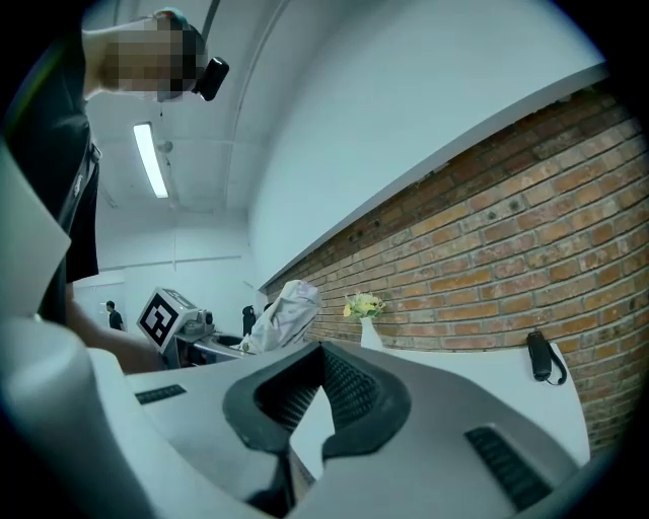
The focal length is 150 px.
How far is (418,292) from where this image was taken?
55.7 centimetres

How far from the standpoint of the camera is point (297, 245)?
3.611 ft

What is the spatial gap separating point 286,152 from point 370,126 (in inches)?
36.85

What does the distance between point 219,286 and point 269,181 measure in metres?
1.807

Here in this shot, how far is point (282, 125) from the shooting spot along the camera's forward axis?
3.957 feet

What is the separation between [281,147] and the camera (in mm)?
1241

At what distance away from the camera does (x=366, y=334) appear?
0.648 metres

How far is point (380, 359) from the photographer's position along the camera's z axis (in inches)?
3.32

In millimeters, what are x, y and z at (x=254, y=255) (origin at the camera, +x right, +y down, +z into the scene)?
(-1185, -98, 2408)

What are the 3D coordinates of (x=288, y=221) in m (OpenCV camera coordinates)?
(-0.297, -0.327, 1.195)

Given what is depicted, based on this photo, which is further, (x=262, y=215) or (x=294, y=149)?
(x=262, y=215)

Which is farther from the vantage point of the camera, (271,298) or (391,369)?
(271,298)

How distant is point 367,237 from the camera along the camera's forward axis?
75.4 centimetres

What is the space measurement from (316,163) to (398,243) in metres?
0.658

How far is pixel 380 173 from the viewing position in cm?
50.8

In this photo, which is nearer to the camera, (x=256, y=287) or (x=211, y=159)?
(x=211, y=159)

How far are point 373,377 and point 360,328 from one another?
84.6 centimetres
